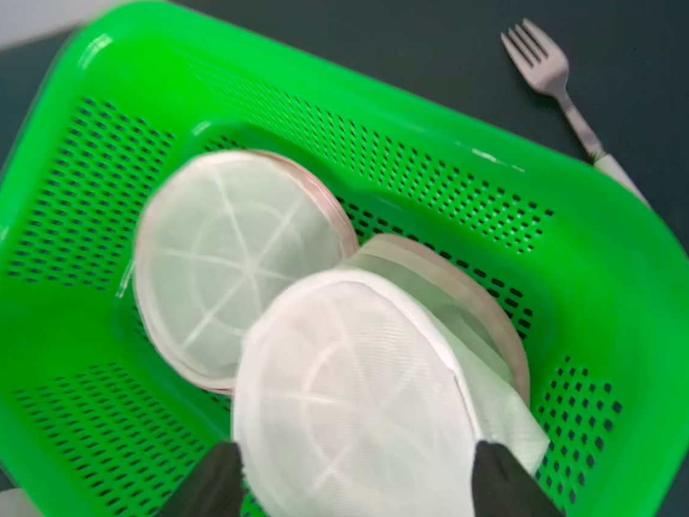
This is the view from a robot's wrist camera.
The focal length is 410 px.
**If the end effector should aim straight at the fork at (553, 83), what in-plane move is needed? A rough figure will do.**
12cm right and 5cm up, roughly.

**What's the spacing between the jaw tips and the green basket at (635, 272)? A rough figure will do.**
roughly 14cm

**how far do the fingers have to go forward to get to the fork at (553, 83)
A rough figure will do.**
I'd say 21cm.

